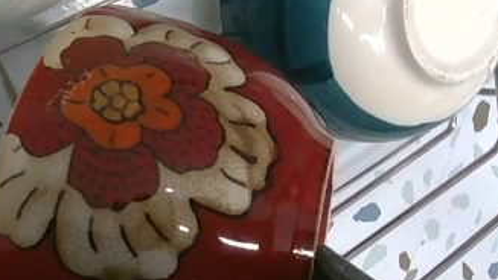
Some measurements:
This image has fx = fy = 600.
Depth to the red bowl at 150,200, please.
10.5 cm
